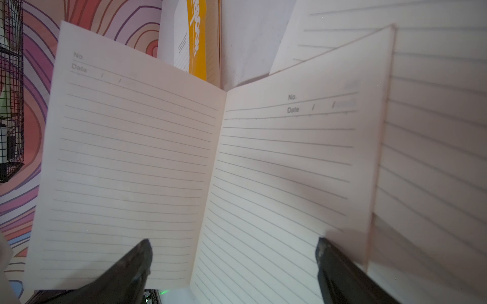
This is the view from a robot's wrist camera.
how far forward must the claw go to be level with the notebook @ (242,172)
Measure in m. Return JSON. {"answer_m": 0.075}
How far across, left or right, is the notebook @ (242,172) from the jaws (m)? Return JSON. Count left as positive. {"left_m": -0.004}
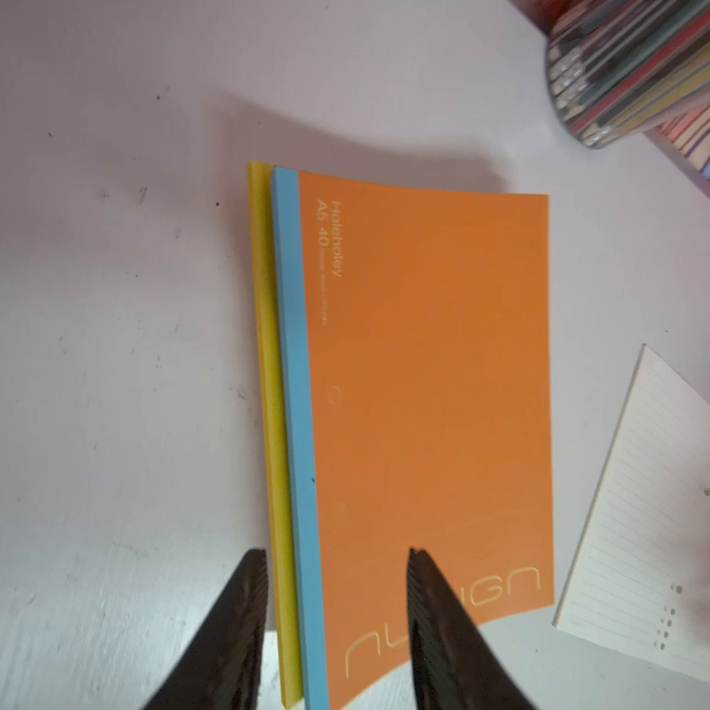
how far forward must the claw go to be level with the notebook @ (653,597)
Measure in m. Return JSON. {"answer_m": 0.147}
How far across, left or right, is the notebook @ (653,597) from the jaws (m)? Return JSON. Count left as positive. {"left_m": -0.269}
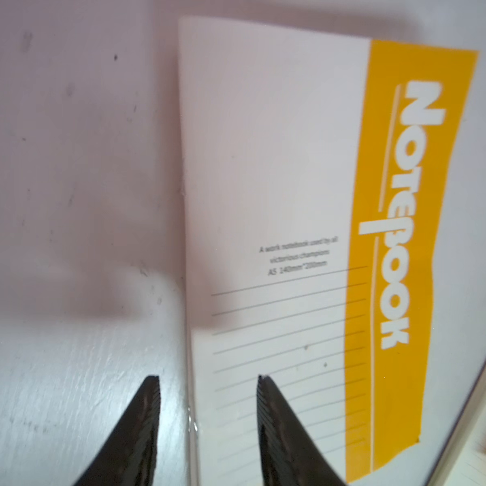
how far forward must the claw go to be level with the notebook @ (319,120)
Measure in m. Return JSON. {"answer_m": 0.061}
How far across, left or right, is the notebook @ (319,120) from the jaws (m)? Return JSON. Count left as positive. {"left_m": -0.048}
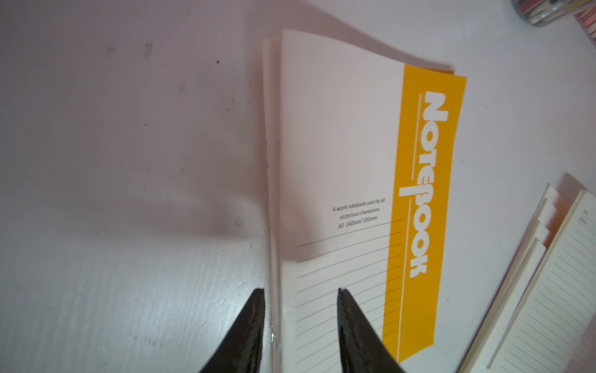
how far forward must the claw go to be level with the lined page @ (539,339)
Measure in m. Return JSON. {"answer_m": 0.082}
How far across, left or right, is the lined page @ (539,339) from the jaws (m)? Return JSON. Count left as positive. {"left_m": -0.290}
